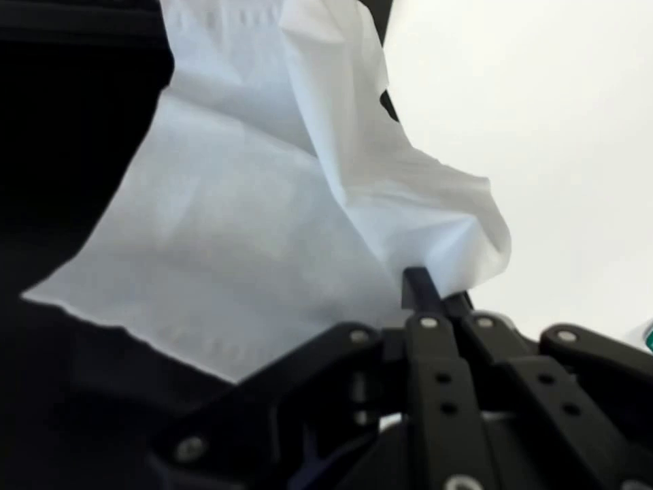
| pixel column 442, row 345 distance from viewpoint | 11.6 centimeters |
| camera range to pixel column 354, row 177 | 17.5 centimeters |
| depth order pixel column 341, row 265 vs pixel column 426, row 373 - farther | pixel column 341, row 265 |
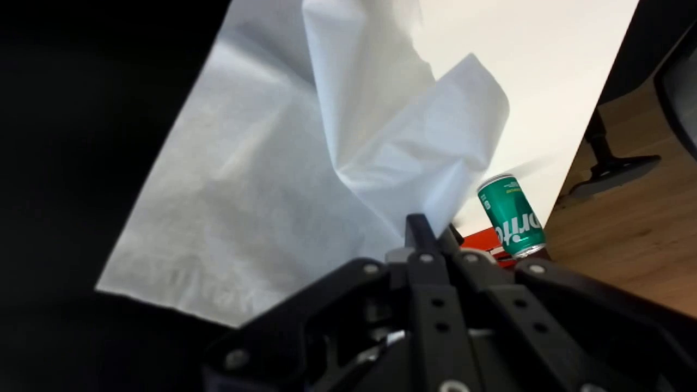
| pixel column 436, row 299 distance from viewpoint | 9.9 centimeters |
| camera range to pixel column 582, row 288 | 11.1 centimeters |
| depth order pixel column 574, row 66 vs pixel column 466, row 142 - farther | pixel column 574, row 66 |
